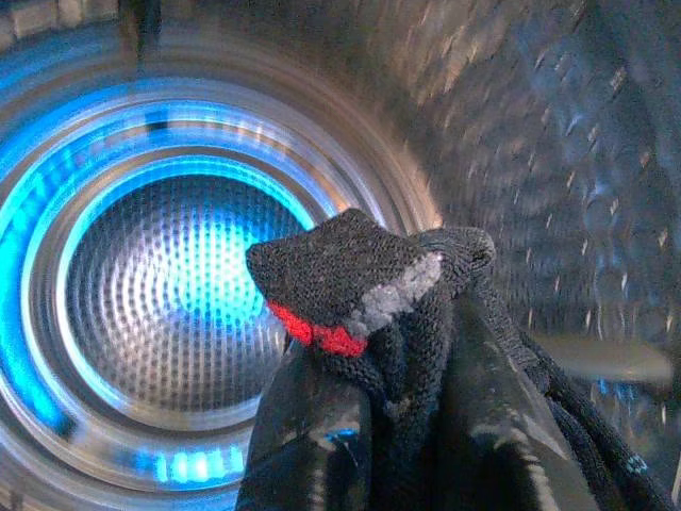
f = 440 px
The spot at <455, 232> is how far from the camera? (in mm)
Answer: 88 millimeters
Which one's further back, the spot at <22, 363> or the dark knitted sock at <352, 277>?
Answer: the spot at <22, 363>
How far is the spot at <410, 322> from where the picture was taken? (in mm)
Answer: 62 millimeters
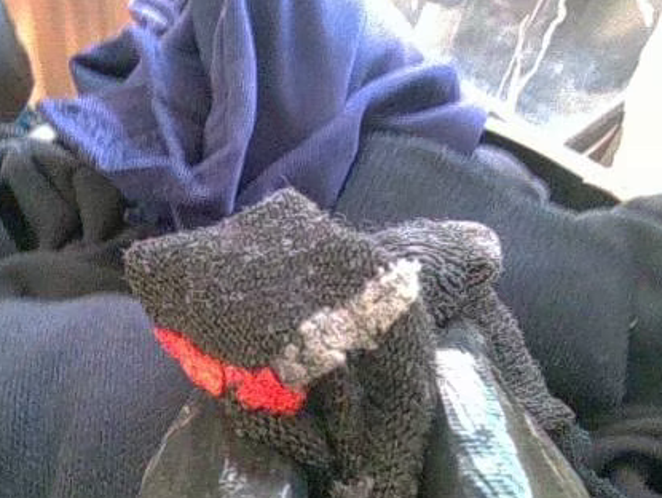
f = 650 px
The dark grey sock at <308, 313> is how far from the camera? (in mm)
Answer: 66 millimeters
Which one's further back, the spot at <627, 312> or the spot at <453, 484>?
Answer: the spot at <627, 312>
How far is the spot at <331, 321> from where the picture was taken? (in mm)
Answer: 65 millimeters
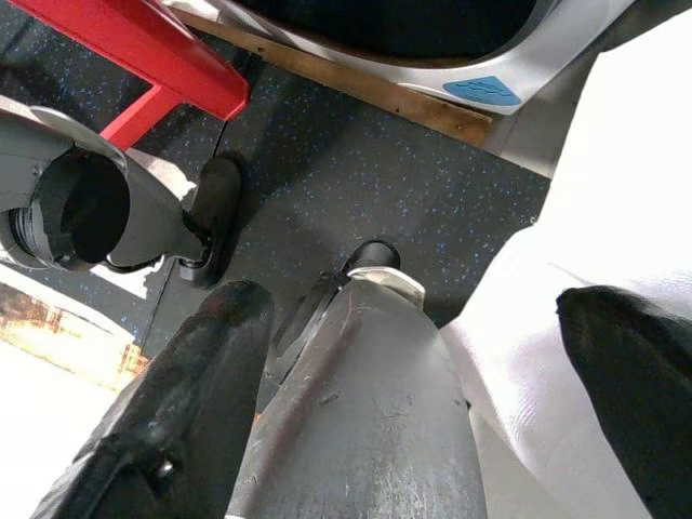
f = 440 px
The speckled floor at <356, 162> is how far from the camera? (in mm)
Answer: 598 millimeters
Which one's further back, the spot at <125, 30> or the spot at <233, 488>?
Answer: the spot at <125, 30>
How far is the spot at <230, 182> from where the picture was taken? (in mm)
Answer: 606 millimeters
